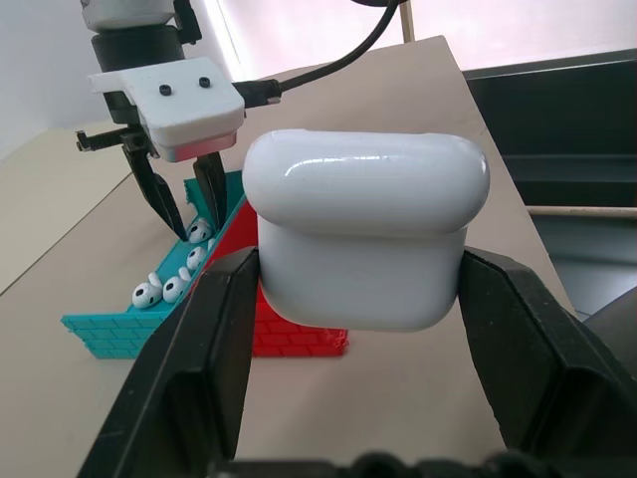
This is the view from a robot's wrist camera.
In three-dimensional space, how far apart are the point at (266, 136) and the white case at (363, 240)? Say it as you would aloud.
Answer: Thirty-one millimetres
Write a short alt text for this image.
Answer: A black gripper holds a rounded white object above a tabletop while another robot arm reaches into a teal and red container.
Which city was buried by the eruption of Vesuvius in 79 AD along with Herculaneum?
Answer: Pompeii
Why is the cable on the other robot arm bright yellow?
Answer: It isn't, the cable is black.
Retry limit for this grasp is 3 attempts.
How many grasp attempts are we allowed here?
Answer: 3 attempts
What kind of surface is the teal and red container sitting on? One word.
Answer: Table
Checking: how far is the point at (223, 247) from the point at (198, 76)? Say it as you would aloud.
Answer: Ninety-two millimetres
i need the depth for the point at (269, 144)
Say it as you would aloud.
Answer: Eighty-one millimetres
